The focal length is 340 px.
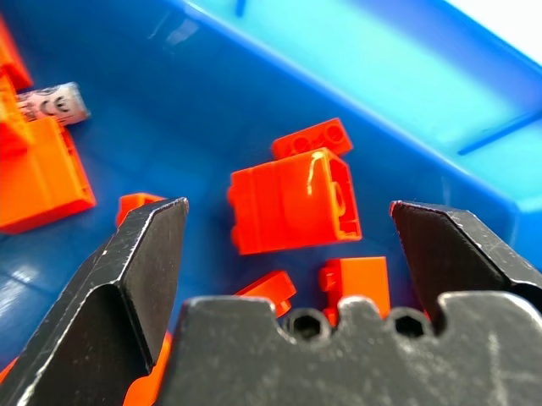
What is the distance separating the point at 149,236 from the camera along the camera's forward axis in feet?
0.241

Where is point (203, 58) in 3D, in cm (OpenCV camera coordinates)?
(-3.3, -7.4, 17.2)

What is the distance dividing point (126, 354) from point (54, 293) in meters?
0.092

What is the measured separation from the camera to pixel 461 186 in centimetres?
19.4

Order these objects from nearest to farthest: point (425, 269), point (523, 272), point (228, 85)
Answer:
point (523, 272), point (425, 269), point (228, 85)

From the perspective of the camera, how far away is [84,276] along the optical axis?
0.062m

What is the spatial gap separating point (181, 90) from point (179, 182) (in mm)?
47

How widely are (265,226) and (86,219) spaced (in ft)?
0.256

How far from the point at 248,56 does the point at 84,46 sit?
0.080m

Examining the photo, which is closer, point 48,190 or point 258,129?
point 48,190

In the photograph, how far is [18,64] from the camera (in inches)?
5.59

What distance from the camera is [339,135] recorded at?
157 millimetres

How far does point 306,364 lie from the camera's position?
0.152 feet

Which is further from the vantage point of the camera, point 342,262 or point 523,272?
point 342,262

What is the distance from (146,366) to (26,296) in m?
0.094

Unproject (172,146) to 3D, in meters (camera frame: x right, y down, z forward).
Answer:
(-0.046, -0.027, 0.164)

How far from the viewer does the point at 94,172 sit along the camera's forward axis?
0.150 meters

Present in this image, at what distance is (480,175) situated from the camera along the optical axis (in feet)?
0.629

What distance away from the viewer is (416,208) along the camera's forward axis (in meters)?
0.090

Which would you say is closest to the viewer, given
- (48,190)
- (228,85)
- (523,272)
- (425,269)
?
(523,272)

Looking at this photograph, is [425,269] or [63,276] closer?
[425,269]

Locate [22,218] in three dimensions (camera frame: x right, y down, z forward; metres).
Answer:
(-0.091, 0.006, 0.123)

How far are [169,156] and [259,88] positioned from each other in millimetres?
60
